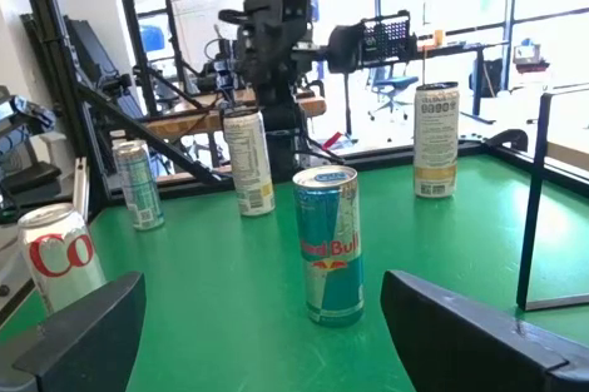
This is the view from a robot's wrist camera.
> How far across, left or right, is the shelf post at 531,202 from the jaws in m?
0.216 to the right
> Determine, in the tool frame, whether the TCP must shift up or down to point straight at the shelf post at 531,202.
down
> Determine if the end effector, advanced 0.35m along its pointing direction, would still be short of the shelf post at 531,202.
No
